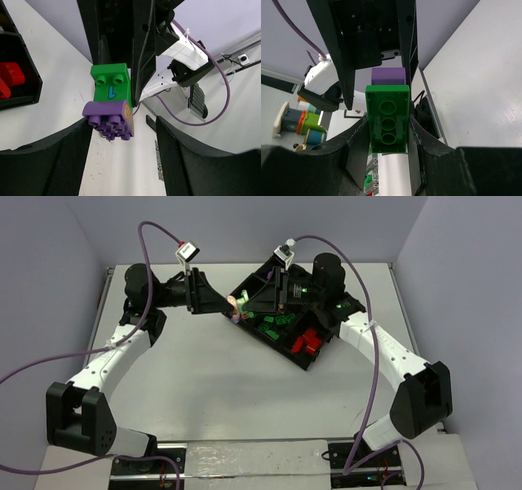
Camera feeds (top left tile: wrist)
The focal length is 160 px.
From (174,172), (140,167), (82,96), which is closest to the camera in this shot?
(174,172)

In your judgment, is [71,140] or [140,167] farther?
[140,167]

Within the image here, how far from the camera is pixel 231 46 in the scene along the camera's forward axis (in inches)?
30.76

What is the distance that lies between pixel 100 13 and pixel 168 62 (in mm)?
733

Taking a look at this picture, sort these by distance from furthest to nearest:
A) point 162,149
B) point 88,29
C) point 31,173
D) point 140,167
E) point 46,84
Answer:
1. point 140,167
2. point 46,84
3. point 88,29
4. point 162,149
5. point 31,173

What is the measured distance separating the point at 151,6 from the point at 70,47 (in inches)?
25.46

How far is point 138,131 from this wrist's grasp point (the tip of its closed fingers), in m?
0.781

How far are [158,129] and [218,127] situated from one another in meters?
1.484

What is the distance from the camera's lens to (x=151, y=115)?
117.4 centimetres

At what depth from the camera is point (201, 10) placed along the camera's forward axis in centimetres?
66.7

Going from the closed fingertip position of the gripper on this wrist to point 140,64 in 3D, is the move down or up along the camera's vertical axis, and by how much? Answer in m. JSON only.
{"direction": "up", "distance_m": 0.053}

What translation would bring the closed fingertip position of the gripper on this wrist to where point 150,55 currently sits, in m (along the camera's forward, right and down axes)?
(0.039, 0.030, -0.070)

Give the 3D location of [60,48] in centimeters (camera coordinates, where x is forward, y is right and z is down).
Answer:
(65.8, -28.8, -21.2)

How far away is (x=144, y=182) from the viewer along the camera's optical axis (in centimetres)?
74.8

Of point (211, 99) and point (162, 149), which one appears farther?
point (211, 99)

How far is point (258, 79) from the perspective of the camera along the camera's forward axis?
1031 millimetres

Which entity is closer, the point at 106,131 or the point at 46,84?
the point at 106,131

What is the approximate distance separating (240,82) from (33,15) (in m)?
1.212

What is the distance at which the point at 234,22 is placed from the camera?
27.64 inches

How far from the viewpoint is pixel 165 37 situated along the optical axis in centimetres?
30.1

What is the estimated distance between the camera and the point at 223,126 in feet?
4.554

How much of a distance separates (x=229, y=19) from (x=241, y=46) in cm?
15.2

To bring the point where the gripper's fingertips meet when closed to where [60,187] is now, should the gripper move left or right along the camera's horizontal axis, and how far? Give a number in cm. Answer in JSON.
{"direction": "left", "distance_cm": 3.1}

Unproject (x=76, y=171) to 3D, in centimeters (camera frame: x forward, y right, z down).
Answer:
(10.8, -3.6, 4.9)

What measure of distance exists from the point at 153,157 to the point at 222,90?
0.658 meters

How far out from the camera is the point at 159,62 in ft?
2.811

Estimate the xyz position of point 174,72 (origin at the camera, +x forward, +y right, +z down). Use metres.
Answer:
(0.521, 0.146, -0.087)
